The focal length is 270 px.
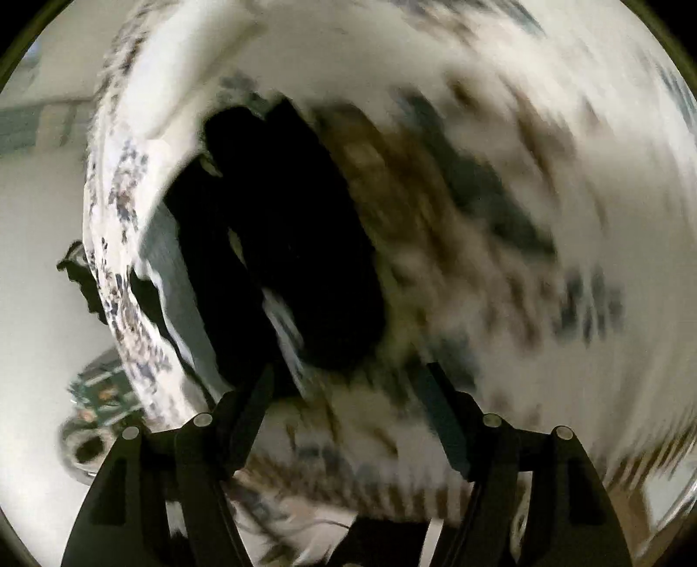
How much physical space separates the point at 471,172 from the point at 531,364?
0.07 metres

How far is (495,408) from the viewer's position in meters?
0.09

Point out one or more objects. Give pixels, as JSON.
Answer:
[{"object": "garment", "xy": [296, 244]}, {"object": "pale floor", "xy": [39, 271]}]

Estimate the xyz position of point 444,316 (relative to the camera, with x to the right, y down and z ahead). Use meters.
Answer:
(0.034, 0.007, 0.087)

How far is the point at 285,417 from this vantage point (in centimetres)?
13.5

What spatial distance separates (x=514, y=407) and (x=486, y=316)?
0.129 ft

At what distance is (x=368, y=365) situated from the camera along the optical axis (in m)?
0.10

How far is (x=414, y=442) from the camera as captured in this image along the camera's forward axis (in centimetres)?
10.5

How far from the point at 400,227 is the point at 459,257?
0.02 meters

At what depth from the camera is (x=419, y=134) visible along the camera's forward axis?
0.242 feet

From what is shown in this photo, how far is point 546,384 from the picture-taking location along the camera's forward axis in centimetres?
7.4

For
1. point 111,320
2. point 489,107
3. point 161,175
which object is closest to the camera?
point 489,107

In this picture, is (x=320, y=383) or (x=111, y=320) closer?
(x=320, y=383)

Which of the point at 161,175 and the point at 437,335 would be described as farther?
the point at 161,175

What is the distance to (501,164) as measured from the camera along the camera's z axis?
65 millimetres

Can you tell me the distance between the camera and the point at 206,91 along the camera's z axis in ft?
0.34

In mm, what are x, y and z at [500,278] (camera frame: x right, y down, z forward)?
(49, -6, 76)

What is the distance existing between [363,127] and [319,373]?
0.10 metres
